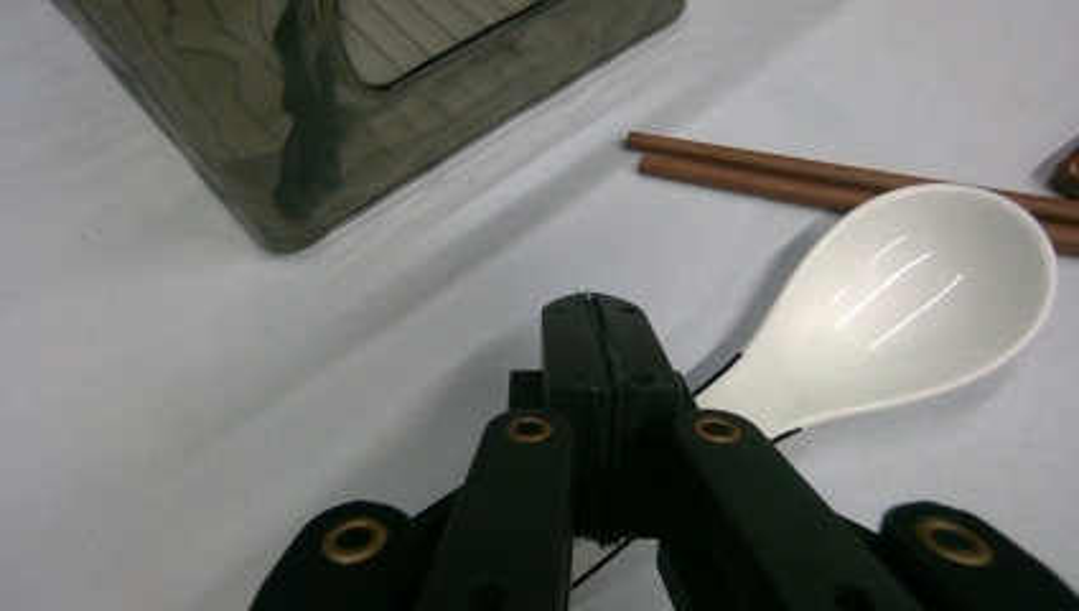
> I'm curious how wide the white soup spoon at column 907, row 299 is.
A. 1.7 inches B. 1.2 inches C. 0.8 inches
A. 1.7 inches
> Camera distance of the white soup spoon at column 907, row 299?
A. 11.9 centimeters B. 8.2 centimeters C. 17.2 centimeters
A. 11.9 centimeters
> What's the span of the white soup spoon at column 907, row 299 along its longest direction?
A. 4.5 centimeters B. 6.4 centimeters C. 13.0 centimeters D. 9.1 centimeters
B. 6.4 centimeters
